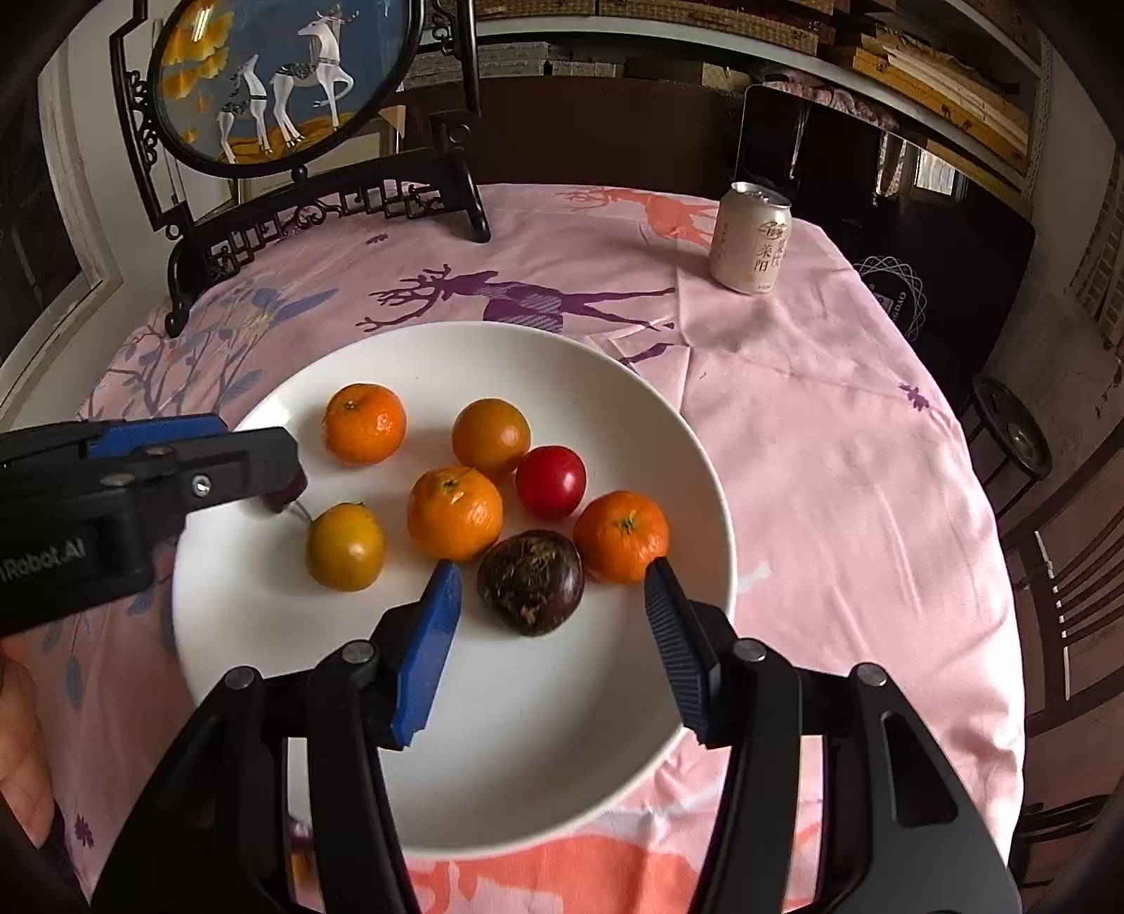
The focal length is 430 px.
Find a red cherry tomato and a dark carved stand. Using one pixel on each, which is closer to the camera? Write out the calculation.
Red cherry tomato: pixel (552, 474), depth ~ 17.8 cm
Dark carved stand: pixel (419, 182), depth ~ 38.3 cm
Compare the depths: 17.8 < 38.3
Closer to the camera: red cherry tomato
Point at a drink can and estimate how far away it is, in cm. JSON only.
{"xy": [755, 217], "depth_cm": 27.6}
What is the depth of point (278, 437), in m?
0.106
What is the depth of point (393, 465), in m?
0.211
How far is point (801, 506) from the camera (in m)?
0.200
